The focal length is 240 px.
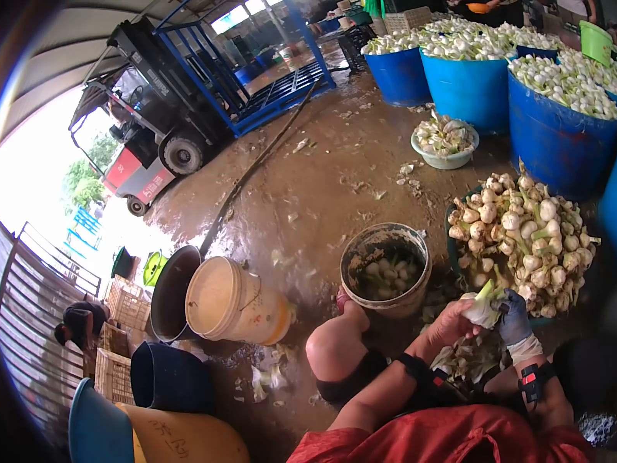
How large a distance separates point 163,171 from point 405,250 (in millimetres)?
2724

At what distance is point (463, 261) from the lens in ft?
1.900

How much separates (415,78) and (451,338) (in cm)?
152.3

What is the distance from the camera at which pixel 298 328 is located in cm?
87.7

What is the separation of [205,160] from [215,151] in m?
0.167

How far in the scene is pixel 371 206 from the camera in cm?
104.0

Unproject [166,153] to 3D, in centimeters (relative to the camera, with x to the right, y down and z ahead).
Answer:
(-159.0, -84.4, 216.4)

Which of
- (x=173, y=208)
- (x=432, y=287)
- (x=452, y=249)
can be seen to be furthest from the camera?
(x=173, y=208)

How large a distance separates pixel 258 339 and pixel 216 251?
78.1 centimetres

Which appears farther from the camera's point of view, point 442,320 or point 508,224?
point 508,224

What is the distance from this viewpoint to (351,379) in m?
0.358

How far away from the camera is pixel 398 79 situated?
1.221m

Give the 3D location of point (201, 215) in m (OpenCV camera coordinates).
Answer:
(-0.870, -0.130, 1.768)

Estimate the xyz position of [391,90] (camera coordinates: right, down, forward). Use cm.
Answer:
(53.6, -98.0, 134.7)

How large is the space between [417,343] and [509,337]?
0.186m

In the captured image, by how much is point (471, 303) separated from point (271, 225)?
1085mm

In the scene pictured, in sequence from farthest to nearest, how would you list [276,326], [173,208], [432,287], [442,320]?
[173,208], [276,326], [432,287], [442,320]

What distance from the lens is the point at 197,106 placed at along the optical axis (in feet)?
6.506

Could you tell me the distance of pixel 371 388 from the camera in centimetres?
32.4

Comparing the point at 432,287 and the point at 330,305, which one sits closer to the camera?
the point at 432,287

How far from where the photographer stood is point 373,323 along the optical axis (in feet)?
2.443

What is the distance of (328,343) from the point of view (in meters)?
0.388

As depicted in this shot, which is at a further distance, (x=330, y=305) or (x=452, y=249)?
(x=330, y=305)
